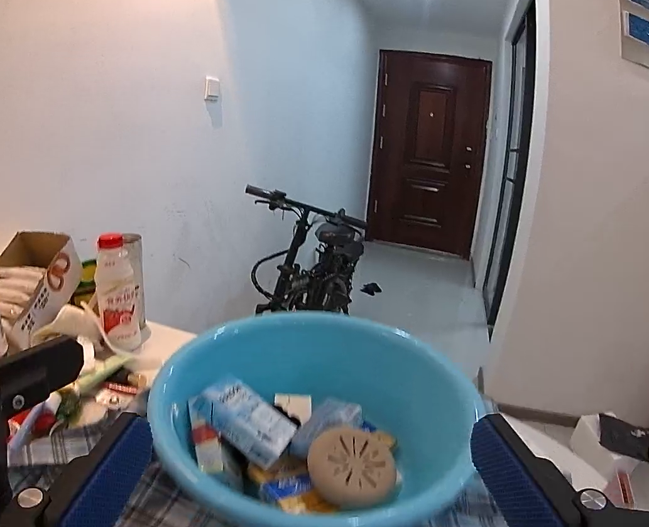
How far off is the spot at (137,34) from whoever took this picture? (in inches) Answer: 36.3
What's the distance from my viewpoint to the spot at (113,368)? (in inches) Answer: 18.7
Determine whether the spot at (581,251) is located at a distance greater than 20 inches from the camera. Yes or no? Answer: yes
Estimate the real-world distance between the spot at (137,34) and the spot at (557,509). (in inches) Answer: 51.1
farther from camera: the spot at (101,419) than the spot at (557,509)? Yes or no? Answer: yes
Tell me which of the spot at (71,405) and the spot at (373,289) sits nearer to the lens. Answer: spot at (71,405)
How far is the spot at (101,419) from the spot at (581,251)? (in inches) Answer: 61.3
